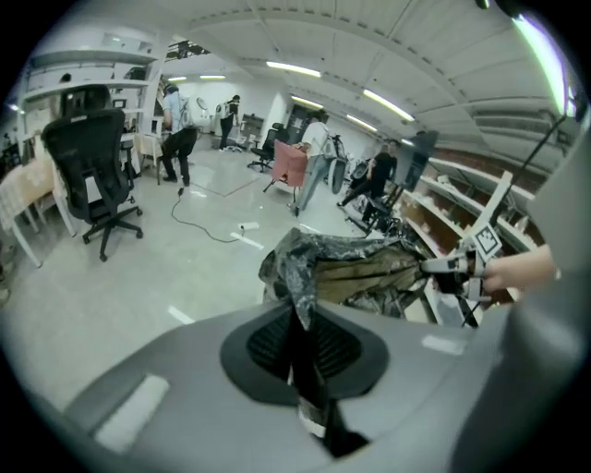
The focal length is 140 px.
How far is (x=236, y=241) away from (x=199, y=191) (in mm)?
1123

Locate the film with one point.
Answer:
(297, 277)

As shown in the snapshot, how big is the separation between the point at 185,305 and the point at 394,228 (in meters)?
3.243

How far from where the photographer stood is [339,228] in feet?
7.400

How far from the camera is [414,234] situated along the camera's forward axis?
2407mm

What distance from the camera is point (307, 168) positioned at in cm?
172.6

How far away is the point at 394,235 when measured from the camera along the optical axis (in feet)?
7.870

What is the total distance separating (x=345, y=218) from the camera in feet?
8.924

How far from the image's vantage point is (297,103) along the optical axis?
4.003 meters

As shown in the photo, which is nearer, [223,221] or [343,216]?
[223,221]

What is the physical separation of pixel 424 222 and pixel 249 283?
3.325 meters

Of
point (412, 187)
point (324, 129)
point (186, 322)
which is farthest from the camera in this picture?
point (324, 129)

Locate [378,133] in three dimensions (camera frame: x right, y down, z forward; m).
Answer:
(2.874, -3.532, 3.934)

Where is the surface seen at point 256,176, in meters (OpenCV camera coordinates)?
(-0.878, -1.192, 2.801)

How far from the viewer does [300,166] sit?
1965 mm

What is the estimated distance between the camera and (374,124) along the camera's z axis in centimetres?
382.6

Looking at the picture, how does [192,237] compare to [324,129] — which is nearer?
[192,237]

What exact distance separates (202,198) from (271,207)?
3.113 feet
